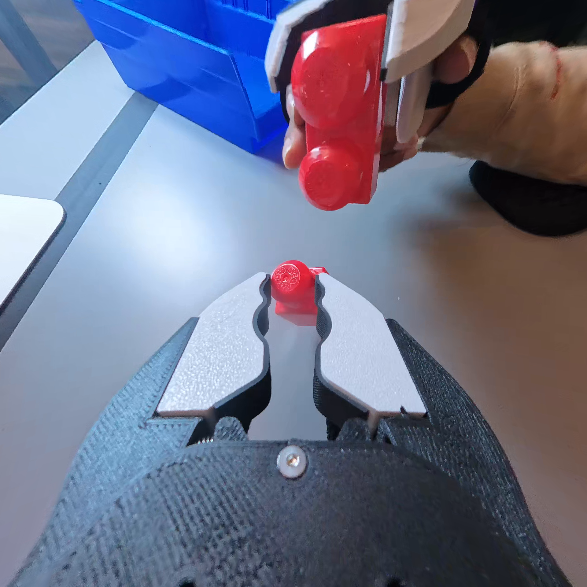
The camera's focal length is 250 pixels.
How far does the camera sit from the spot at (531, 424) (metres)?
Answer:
approximately 0.181 m
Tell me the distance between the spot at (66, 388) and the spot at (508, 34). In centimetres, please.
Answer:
approximately 112.6 cm
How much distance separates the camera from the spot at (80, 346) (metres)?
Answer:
approximately 0.204 m
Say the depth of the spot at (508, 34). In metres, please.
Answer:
approximately 0.632 m
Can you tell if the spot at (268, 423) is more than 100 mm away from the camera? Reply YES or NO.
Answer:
YES
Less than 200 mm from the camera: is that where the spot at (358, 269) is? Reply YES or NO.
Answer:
NO
